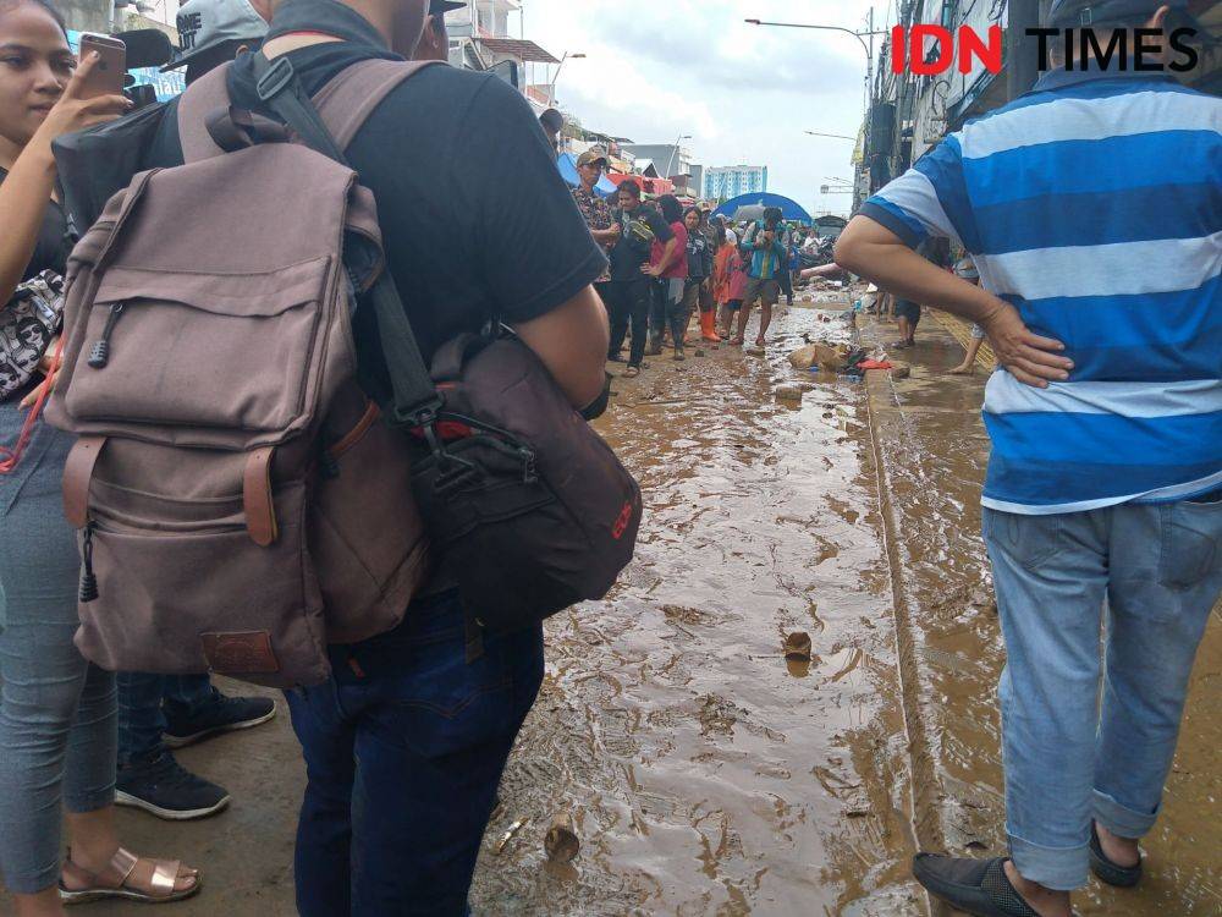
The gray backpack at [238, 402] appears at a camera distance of 95 centimeters.
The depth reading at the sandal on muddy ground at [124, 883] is 162 centimeters.
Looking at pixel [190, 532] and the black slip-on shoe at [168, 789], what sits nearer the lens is pixel [190, 532].
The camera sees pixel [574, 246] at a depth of 107 centimeters.
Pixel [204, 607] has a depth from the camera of 98 centimeters.
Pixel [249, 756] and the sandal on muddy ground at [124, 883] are 40 centimeters apart.
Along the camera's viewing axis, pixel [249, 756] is 201 centimeters out.
